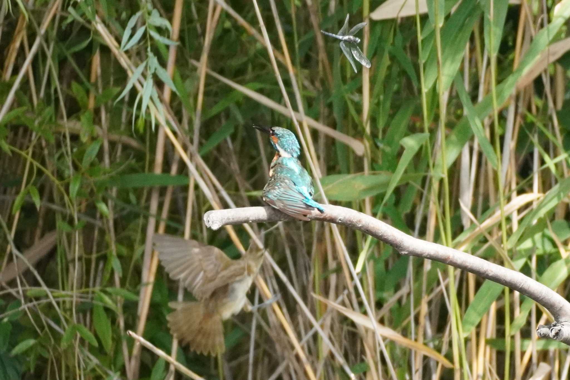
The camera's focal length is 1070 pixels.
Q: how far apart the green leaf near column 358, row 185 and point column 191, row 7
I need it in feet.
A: approx. 1.5 feet
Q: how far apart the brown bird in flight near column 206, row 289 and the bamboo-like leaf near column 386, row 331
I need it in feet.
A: approx. 0.8 feet
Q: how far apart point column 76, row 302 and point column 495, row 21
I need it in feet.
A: approx. 2.5 feet
